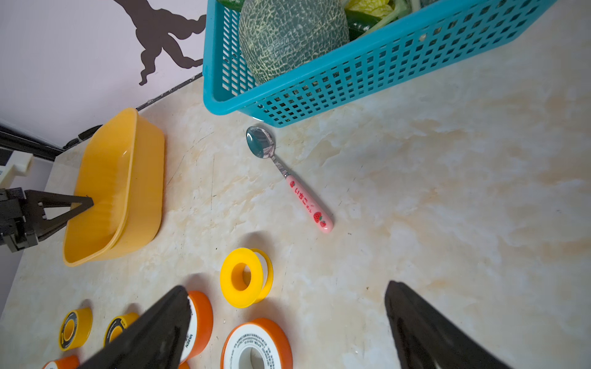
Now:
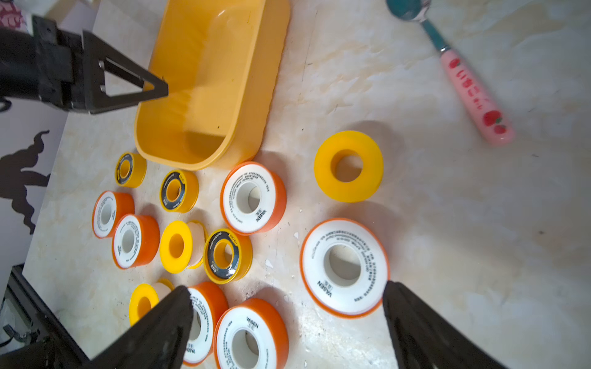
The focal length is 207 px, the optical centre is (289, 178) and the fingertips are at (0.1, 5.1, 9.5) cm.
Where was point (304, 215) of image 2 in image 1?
[227, 325]
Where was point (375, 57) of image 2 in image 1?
[253, 184]
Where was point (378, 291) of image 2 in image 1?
out of view
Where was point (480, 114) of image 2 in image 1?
[311, 215]
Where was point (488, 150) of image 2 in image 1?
[325, 237]
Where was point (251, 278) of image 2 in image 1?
out of view
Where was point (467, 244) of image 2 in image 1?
[332, 312]
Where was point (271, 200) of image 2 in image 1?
[194, 323]
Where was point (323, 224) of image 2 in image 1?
[233, 334]
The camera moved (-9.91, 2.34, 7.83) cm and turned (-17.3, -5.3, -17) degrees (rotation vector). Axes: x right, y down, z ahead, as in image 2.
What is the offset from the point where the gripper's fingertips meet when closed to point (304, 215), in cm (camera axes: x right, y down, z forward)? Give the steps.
Same point in image 1: (227, 325)
Lens distortion: small
Without the rotation = (227, 325) rotated by (17.3, 5.3, 17) degrees = (228, 227)
Disparity in x = 228 - 304 = -76 px
Pixels from centre = 228 - 289 = -61 px
Depth = (focal length * move right - pixels from centre * move ahead) / disparity = (207 * (-9.91) - (-61) * 7.83) / (-76) = (-2051.37 - (-477.63)) / (-76) = -1573.74 / (-76) = 20.7 cm
Right of the camera: about 1.6 cm
Down from the camera: about 3.4 cm
Offset = (right, down, depth) - fingertips = (1.6, 3.4, 20.7) - (0.1, 5.1, 9.5) = (1.5, -1.7, 11.2) cm
Between the fingers? no
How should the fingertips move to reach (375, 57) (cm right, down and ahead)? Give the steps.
Same point in image 1: (253, 184)
Lens distortion: small
Without the rotation = (253, 184) rotated by (17.3, 5.3, 17) degrees = (280, 113)
Disparity in x = 280 - 375 = -95 px
Pixels from centre = 280 - 289 = -9 px
Depth = (focal length * move right - pixels from centre * move ahead) / disparity = (207 * (-9.91) - (-9) * 7.83) / (-95) = (-2051.37 - (-70.47)) / (-95) = -1980.9 / (-95) = 20.9 cm
Right of the camera: about 8.7 cm
Down from the camera: about -11.4 cm
Offset = (right, down, depth) - fingertips = (8.7, -11.4, 20.9) - (0.1, 5.1, 9.5) = (8.6, -16.5, 11.4) cm
Between the fingers? no
